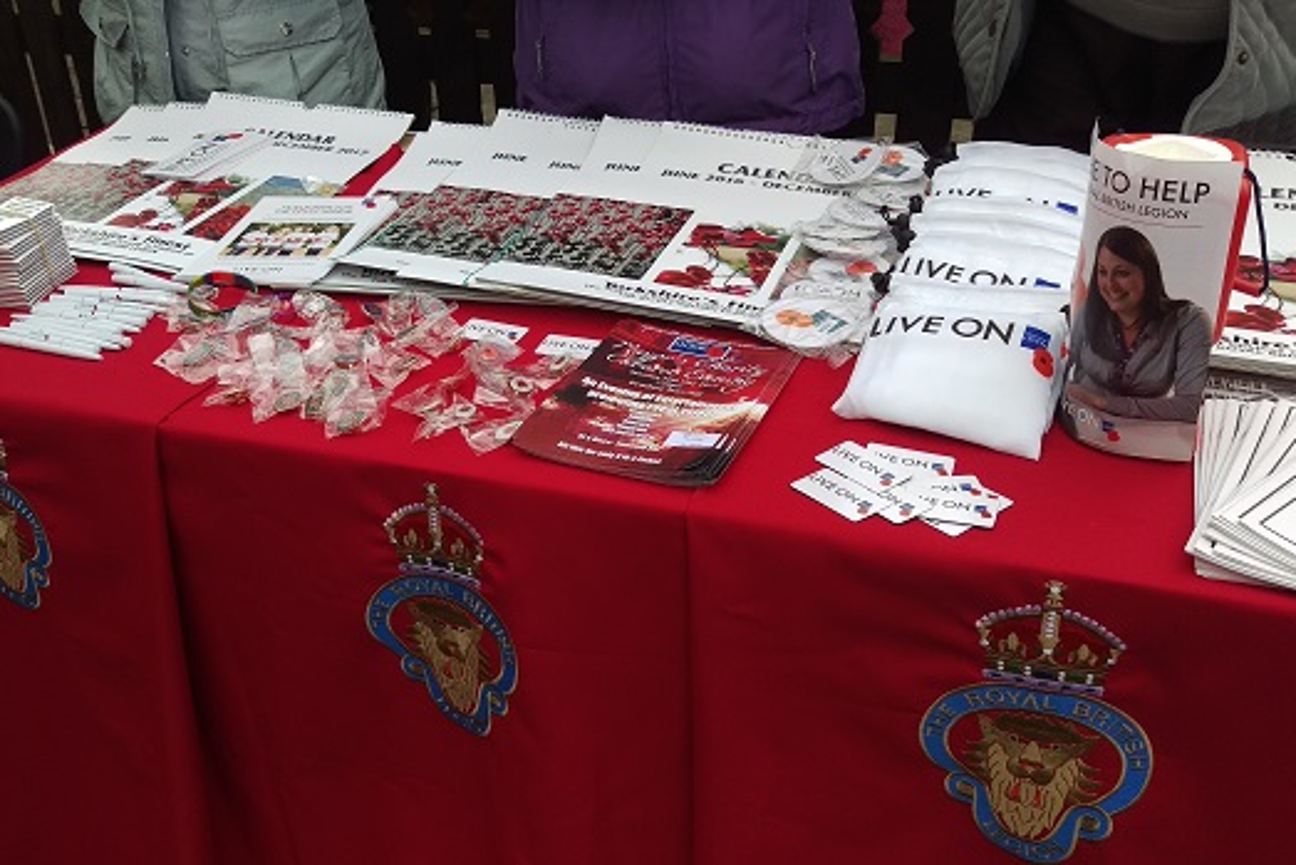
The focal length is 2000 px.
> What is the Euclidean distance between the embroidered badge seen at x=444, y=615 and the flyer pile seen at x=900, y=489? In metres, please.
0.508 metres
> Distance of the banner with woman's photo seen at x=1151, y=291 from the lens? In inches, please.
70.4 inches
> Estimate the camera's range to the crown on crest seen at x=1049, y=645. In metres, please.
1.802 metres
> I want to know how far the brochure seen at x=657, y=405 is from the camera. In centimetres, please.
204.3 centimetres
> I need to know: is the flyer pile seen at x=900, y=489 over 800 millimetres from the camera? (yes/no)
yes
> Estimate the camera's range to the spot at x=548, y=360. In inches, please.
85.1 inches
